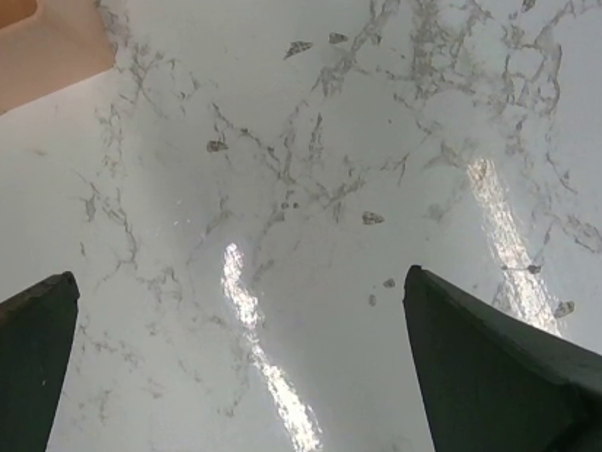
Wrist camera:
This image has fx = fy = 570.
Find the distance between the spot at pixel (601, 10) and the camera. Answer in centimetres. around 28.4 cm
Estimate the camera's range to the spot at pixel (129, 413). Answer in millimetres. around 294 mm
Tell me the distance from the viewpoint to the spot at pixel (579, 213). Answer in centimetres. around 29.1 cm
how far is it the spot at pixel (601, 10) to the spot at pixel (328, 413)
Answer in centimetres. around 23.7 cm
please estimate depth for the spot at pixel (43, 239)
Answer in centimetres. around 28.6 cm
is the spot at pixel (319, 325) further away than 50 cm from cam no
